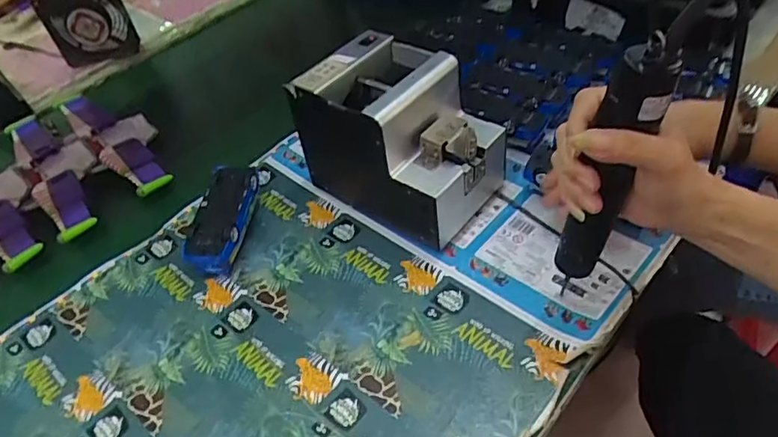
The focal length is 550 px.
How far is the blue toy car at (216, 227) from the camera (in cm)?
59.0
